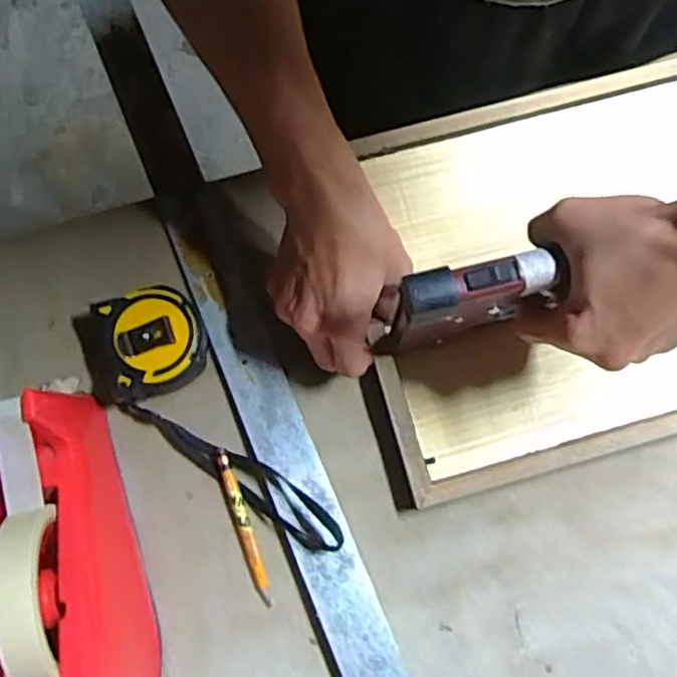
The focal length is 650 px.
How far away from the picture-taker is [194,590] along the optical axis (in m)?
0.415

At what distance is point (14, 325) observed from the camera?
443mm

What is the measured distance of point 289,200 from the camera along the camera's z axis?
0.366 meters

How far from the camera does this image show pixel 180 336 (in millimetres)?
417

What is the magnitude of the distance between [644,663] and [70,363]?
0.424m

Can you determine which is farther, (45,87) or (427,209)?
(45,87)

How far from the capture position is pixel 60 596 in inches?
13.13

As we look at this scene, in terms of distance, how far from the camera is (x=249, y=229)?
0.472 meters

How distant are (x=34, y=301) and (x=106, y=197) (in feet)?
2.830

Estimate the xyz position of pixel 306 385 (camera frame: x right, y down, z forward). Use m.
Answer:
(-0.022, 0.032, 0.446)

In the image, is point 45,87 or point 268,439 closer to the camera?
point 268,439

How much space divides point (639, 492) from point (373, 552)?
18.4 cm

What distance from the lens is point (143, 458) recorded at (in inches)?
16.91

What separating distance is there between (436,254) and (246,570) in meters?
0.248

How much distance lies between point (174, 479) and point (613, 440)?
0.953ft

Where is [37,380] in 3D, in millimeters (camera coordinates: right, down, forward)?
(-202, 28, 436)

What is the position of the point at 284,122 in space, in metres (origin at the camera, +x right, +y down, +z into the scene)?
(-0.028, -0.111, 0.334)

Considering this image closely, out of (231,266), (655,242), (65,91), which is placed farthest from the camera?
(65,91)

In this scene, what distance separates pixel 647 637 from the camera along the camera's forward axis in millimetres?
415

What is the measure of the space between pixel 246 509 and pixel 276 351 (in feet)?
0.349

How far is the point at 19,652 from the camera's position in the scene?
0.987ft

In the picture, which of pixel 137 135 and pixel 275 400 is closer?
pixel 275 400

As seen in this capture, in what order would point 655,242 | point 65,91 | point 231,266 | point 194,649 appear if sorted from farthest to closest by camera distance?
point 65,91 → point 231,266 → point 194,649 → point 655,242
